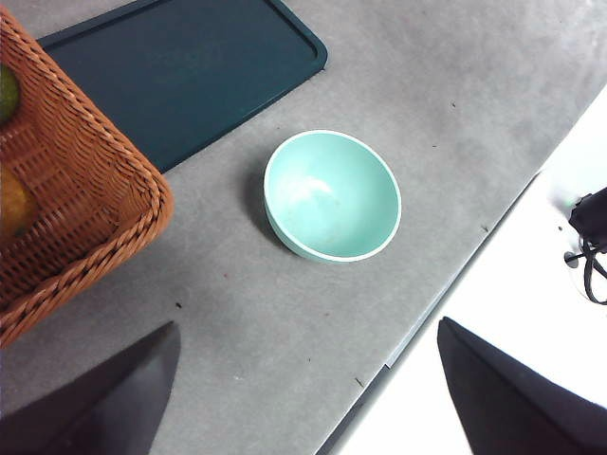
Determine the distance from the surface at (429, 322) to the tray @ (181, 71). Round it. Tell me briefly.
The 3D distance between the surface at (429, 322) and the tray @ (181, 71) comes to 0.34m.
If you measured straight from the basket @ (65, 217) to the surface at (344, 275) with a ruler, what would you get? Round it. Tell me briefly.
A string stretched from the basket @ (65, 217) to the surface at (344, 275) would measure 0.23m.
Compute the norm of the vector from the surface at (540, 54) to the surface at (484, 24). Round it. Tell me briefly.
Measured point to point, the surface at (540, 54) and the surface at (484, 24) are 0.09m apart.
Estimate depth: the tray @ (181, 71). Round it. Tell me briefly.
The tray @ (181, 71) lies at roughly 0.42m from the camera.
